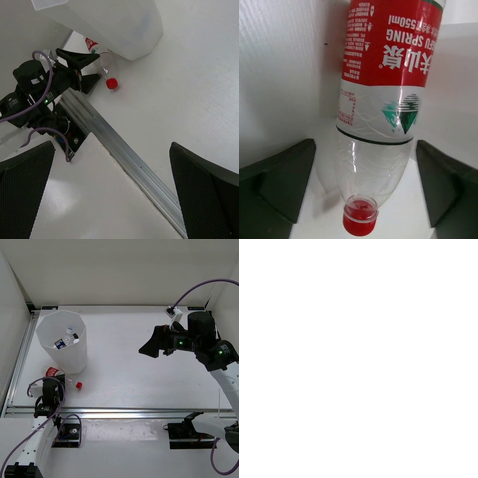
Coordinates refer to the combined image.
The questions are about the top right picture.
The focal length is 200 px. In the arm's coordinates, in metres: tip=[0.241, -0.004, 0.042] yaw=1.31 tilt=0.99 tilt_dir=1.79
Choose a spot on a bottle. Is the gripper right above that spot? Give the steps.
Bottle: at (383, 99)
Going straight down, the gripper lands at: (364, 143)
Offset right in the image: about 0.002 m
Offset up in the image: about 0.039 m
Image right, in the arm's axes = (cos(yaw), sin(yaw)) = (cos(1.31), sin(1.31)) = (0.258, 0.966)
Image up, in the arm's axes = (-sin(yaw), cos(yaw)) = (-0.966, 0.258)
Move = offset right * image right + offset up * image up = 0.002 * (0.258, 0.966) + 0.039 * (-0.966, 0.258) = (-0.037, 0.012) m
New position = tip + move = (0.241, -0.004) + (-0.037, 0.012) = (0.204, 0.008) m
Length of the move = sqrt((-0.037)^2 + 0.012^2) = 0.039 m
Lined up (within 0.02 m)? 0.039 >= 0.02, so no
